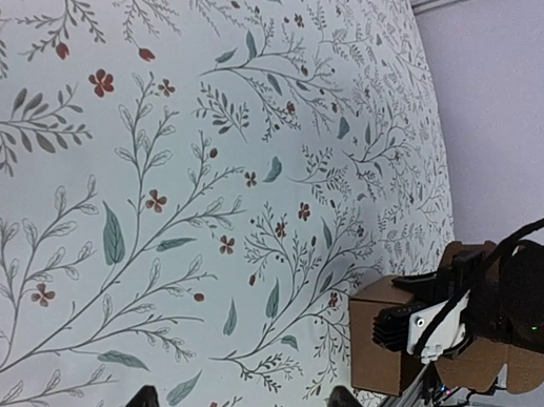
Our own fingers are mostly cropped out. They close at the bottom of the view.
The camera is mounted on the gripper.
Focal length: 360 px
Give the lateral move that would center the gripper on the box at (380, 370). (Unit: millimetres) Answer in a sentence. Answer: To be in line with the box at (380, 370), the fingertips should slide 145 millimetres to the right.
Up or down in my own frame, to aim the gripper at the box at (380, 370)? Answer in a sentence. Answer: To aim directly at the box at (380, 370), the end effector must shift, in its own frame, down.
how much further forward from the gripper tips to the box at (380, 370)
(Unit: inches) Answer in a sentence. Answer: Only counting the approach direction, the box at (380, 370) is forward of the fingertip plane by 7.1 inches.
